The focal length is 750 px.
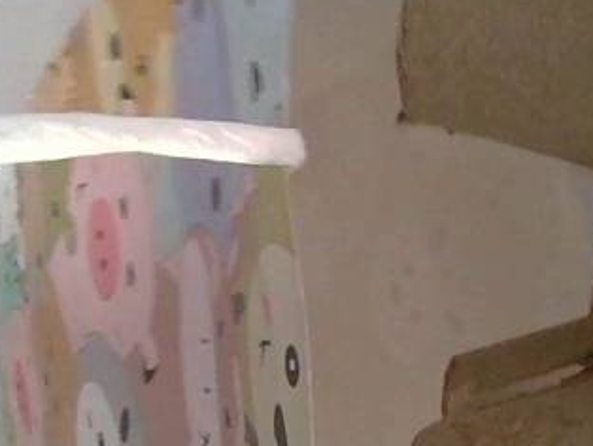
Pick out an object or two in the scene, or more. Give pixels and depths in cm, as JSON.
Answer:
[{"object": "brown pulp cup carrier", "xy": [588, 72], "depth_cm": 9.6}]

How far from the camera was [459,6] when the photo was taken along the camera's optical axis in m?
0.106

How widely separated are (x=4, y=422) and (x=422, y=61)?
0.290 metres

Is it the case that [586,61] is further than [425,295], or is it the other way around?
[425,295]

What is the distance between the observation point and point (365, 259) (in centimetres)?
42.4

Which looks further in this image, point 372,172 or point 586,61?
point 372,172

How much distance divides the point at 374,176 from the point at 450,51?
1.091 ft

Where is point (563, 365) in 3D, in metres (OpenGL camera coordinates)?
(0.040, -0.021, -0.110)

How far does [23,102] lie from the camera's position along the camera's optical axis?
370mm

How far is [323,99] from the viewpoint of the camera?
43.8 cm

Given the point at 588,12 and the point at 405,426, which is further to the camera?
the point at 405,426

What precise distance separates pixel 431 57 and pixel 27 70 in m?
0.310

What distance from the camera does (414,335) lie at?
1.394 feet

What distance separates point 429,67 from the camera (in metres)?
0.110

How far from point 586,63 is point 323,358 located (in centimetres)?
31.9

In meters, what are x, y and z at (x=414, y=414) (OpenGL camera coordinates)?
(0.067, -0.109, -0.413)

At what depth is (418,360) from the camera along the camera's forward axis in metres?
0.422

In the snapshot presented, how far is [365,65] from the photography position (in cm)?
45.5
